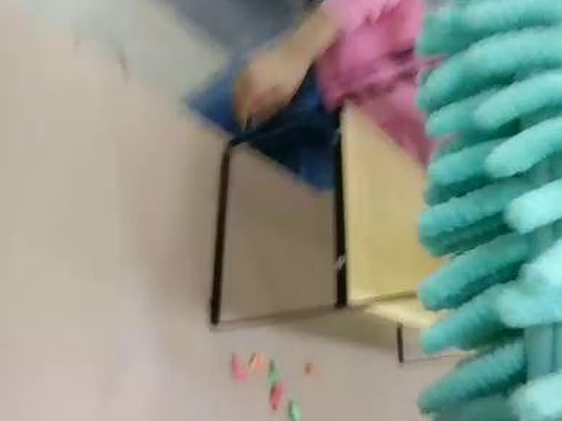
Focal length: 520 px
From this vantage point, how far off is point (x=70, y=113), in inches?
Approximately 18.3 in.
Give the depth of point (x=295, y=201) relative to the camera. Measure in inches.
Approximately 26.5 in.
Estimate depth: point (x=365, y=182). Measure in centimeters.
Approximately 41.5 cm.
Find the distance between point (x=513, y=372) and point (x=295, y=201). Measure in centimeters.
Approximately 57.9 cm.
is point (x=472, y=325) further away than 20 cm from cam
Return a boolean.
False
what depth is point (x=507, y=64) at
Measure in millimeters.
Approximately 102 mm.
